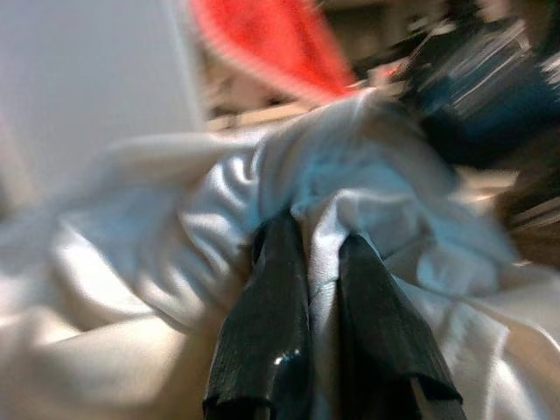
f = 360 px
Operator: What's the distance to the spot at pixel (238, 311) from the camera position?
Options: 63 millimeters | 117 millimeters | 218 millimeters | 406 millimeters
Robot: 63 millimeters
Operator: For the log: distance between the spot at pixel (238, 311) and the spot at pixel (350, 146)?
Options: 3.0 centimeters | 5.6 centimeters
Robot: 5.6 centimeters
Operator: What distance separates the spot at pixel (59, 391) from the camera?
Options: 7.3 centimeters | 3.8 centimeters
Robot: 7.3 centimeters
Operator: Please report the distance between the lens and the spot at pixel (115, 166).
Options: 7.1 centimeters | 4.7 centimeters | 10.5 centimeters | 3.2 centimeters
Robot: 10.5 centimeters
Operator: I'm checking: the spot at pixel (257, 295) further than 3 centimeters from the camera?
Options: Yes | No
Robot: Yes
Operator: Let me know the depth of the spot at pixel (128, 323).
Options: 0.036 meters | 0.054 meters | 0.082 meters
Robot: 0.082 meters
